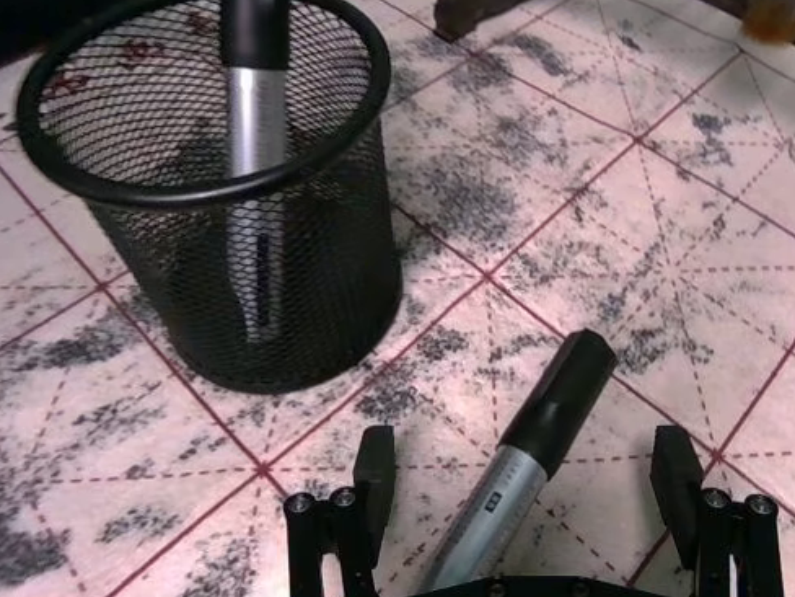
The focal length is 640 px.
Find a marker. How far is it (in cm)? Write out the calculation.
Location: (536, 442)
Edges: (495, 455), (545, 483)
Apparent size = √((545 − 495)² + (483 − 455)²) = 57 px
Real size ≈ 1.6 cm
Distance = focal length × real size ÷ apparent size = 640 × 1.6 ÷ 57 = 18.0 cm
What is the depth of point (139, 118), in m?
0.198
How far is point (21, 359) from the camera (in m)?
0.210
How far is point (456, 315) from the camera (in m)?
0.230
